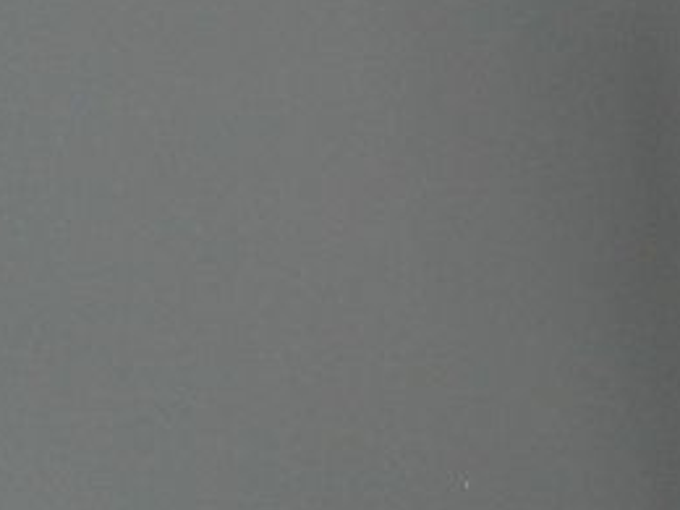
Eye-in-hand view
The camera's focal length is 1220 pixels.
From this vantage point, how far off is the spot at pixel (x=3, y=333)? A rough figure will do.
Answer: approximately 40 centimeters
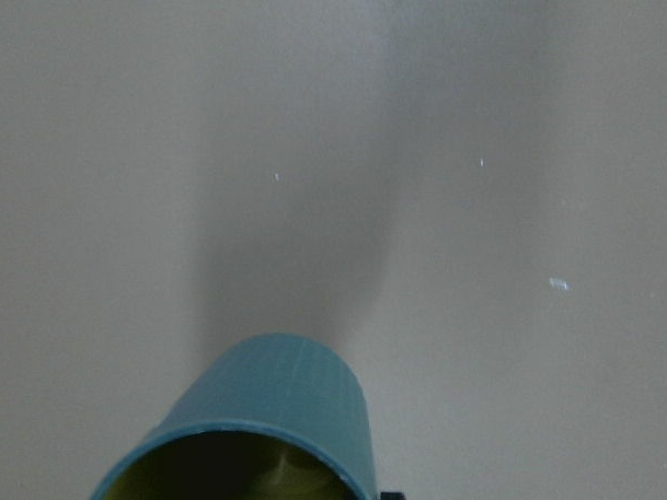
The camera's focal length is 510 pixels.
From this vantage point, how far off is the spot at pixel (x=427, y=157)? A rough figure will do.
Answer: approximately 33 centimeters
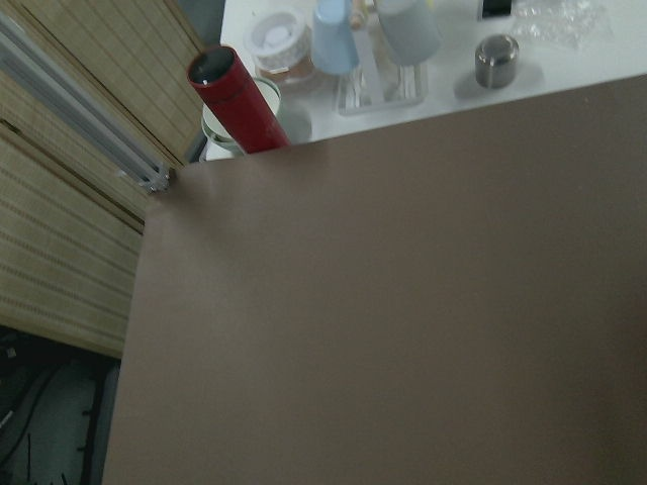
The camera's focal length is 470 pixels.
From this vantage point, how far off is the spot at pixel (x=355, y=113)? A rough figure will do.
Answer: approximately 70 centimeters
